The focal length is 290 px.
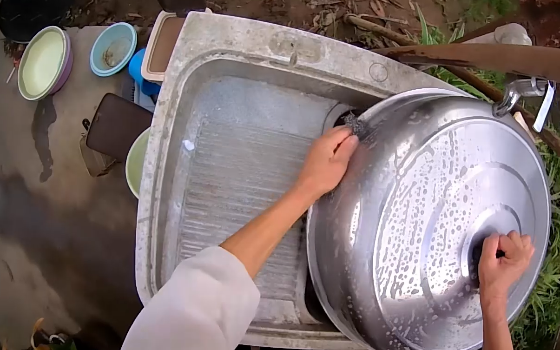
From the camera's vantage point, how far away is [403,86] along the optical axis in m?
0.471

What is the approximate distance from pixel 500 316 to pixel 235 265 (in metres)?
0.377

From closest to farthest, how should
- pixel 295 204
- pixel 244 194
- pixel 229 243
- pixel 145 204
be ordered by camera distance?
pixel 229 243 < pixel 295 204 < pixel 145 204 < pixel 244 194

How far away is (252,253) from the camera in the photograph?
343 mm

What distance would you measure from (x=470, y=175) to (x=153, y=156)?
1.625ft

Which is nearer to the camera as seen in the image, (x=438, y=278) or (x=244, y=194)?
(x=438, y=278)

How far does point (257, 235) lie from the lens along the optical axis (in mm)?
347

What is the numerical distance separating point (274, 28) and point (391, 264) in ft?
1.375

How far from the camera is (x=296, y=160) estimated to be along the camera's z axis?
540mm

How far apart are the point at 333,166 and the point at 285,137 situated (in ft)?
0.528

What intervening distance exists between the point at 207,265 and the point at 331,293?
241 mm

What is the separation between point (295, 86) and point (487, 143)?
1.160 feet

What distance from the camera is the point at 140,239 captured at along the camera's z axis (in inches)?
17.35

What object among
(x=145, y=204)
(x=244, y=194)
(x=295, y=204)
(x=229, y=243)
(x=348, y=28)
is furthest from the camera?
(x=348, y=28)

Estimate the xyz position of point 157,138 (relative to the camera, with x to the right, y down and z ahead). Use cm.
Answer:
(-20.3, -6.2, 43.9)

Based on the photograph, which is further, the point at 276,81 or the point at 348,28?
the point at 348,28

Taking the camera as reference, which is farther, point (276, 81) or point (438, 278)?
point (276, 81)

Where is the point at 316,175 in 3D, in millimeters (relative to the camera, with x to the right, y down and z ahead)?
(51, 1, 408)

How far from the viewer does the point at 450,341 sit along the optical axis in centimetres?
37.2

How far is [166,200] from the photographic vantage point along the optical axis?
482 millimetres

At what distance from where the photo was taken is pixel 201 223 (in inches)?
19.92

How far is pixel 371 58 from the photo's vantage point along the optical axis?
0.465 meters

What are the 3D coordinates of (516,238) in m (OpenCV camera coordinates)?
(0.334, 0.086, 0.300)
